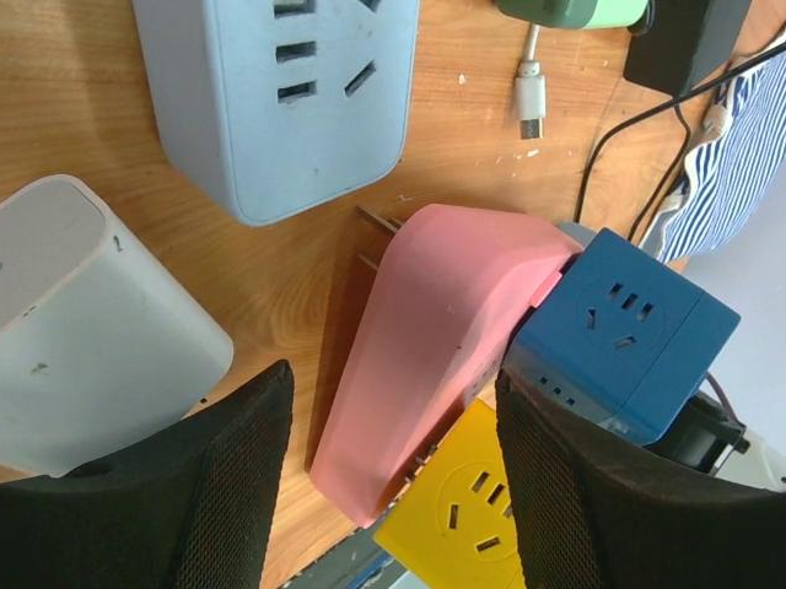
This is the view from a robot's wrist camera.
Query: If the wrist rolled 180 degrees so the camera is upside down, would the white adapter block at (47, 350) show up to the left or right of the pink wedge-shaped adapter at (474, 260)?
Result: Right.
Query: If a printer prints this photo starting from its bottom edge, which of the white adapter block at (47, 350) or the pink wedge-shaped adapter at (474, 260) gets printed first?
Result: The white adapter block.
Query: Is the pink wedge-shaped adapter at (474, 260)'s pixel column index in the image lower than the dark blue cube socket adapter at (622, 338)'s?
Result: Yes.
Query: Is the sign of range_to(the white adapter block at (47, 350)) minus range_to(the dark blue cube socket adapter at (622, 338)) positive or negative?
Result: Negative.
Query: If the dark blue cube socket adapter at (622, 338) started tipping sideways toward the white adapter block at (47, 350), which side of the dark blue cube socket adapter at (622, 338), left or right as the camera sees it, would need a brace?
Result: Left.
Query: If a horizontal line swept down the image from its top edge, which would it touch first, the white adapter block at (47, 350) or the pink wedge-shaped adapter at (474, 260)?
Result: The pink wedge-shaped adapter.
